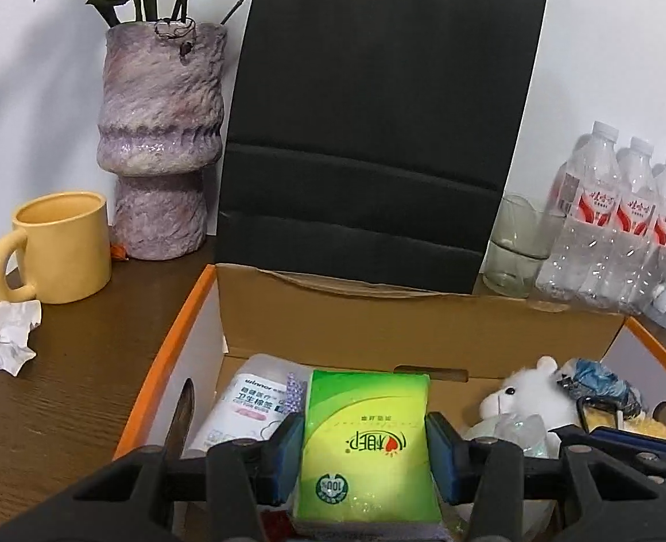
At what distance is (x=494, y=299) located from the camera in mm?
287

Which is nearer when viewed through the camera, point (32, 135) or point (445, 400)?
point (445, 400)

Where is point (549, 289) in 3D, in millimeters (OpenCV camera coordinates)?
(275, 20, 500)

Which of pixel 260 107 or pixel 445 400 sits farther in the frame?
pixel 260 107

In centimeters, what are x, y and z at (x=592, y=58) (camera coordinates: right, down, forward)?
(30.7, -27.1, 40.9)

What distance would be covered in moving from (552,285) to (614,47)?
328 mm

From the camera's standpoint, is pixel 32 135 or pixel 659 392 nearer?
pixel 659 392

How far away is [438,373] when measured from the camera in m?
0.310

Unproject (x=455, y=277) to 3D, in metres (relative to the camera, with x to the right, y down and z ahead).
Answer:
(0.120, 0.006, 0.411)

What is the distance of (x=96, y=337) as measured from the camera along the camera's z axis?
0.989ft

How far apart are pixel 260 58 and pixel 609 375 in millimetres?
364

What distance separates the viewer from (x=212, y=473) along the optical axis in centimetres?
8.2

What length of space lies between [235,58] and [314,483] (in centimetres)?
43.2

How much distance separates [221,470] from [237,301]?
20.5cm

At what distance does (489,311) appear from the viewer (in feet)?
0.951

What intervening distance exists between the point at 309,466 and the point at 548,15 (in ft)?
1.714

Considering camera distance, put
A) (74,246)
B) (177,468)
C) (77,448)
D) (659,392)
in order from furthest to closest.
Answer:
1. (74,246)
2. (659,392)
3. (77,448)
4. (177,468)

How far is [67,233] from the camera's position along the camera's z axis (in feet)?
1.026

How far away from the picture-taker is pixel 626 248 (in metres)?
0.455

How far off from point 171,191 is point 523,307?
1.115 feet

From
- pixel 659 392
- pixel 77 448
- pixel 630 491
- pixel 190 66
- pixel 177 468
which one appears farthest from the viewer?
pixel 190 66

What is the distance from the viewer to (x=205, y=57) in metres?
0.357

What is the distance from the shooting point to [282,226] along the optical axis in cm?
39.7
